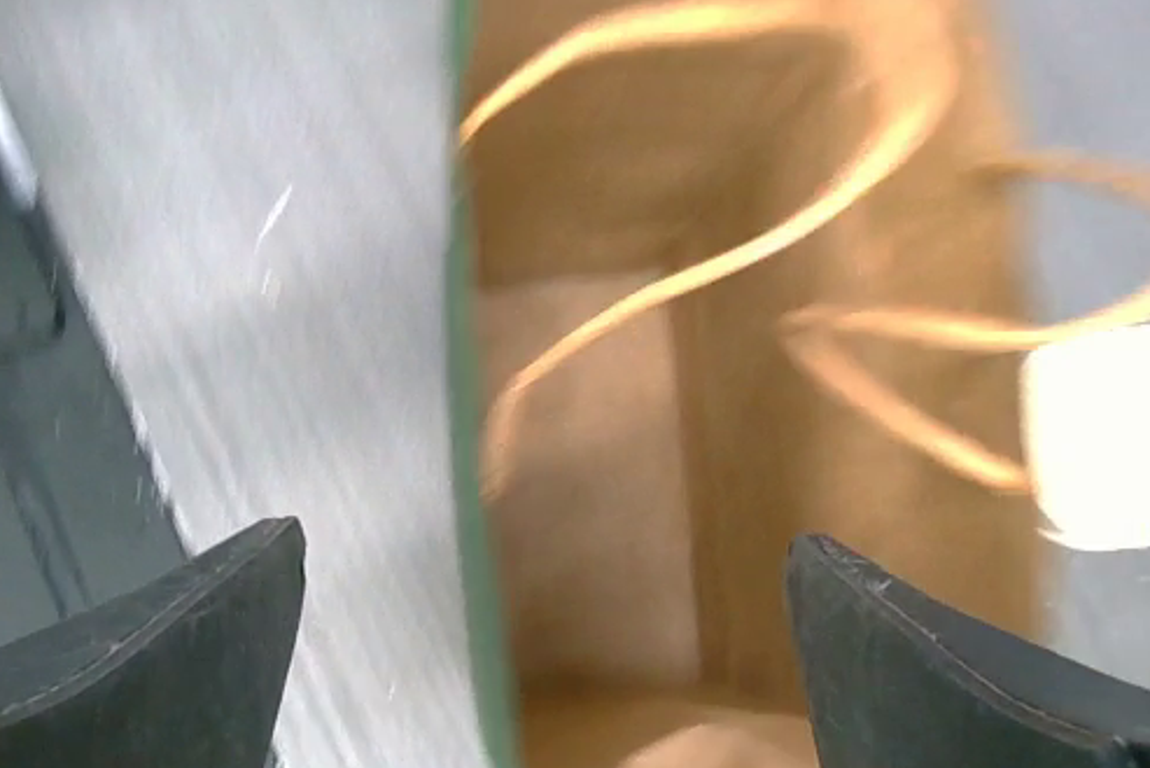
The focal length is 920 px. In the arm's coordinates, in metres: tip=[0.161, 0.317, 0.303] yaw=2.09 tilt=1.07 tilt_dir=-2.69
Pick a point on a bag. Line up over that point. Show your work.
Bag: pixel (742, 75)
Where the gripper would land: (477, 598)
Offset right in the image ≈ 0.063 m
Offset up in the image ≈ 0.139 m
Image right, in the arm's axes = (cos(yaw), sin(yaw)) = (cos(2.09), sin(2.09)) = (-0.496, 0.868)
Image up, in the arm's axes = (-sin(yaw), cos(yaw)) = (-0.868, -0.496)
Move = offset right × image right + offset up × image up = 0.063 × (-0.496, 0.868) + 0.139 × (-0.868, -0.496) = (-0.152, -0.014) m
Goal = tip + move = (0.161, 0.317) + (-0.152, -0.014) = (0.009, 0.303) m
Distance to move = √((-0.152)² + (-0.014)²) = 0.153 m
Lined up before moving (within 0.02 m)? 0.153 ≥ 0.02, so no
